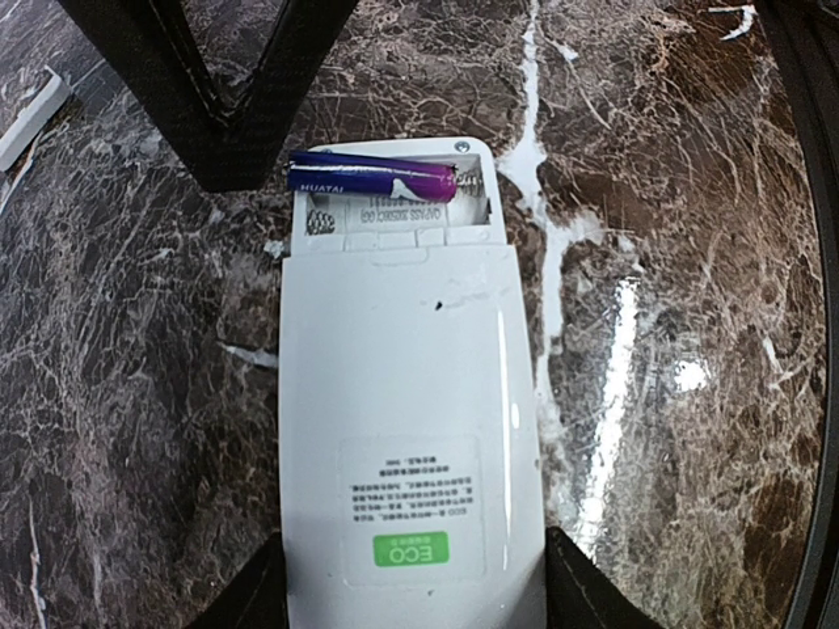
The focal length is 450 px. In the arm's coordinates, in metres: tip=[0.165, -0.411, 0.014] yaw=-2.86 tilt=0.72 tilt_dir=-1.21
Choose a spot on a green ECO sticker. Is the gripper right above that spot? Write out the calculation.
Green ECO sticker: at (414, 549)
Spot straight below the gripper: (419, 554)
Offset right in the picture ≈ 0.000 m
Offset up in the picture ≈ 0.004 m
Picture right, in the arm's axes = (cos(yaw), sin(yaw)) = (cos(-2.86), sin(-2.86)) = (-0.961, -0.278)
Picture up, in the arm's axes = (-sin(yaw), cos(yaw)) = (0.278, -0.961)
Move = offset right * picture right + offset up * picture up = 0.000 * (-0.961, -0.278) + 0.004 * (0.278, -0.961) = (0.001, -0.004) m
Target = tip + move = (0.165, -0.411) + (0.001, -0.004) = (0.166, -0.415) m
Distance to move = sqrt(0.001^2 + (-0.004)^2) = 0.004 m
Lined up (within 0.02 m)? 0.004 < 0.02, so yes
